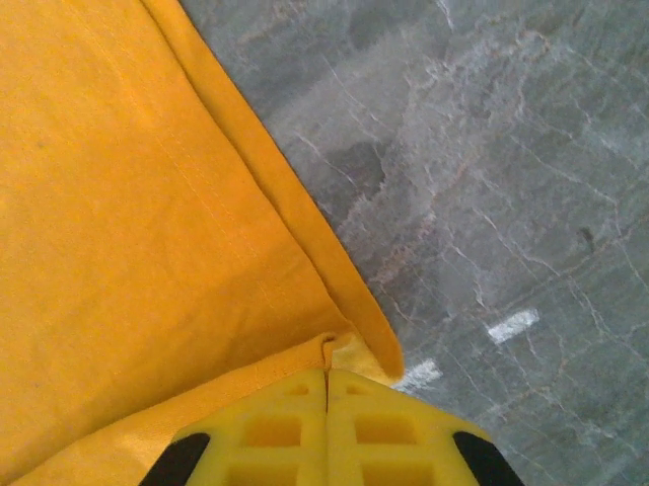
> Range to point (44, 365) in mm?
166 millimeters
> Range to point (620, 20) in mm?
124 millimeters
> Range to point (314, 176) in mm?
142 millimeters
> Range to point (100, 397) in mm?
166 millimeters
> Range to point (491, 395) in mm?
149 millimeters
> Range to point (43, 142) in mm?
149 millimeters
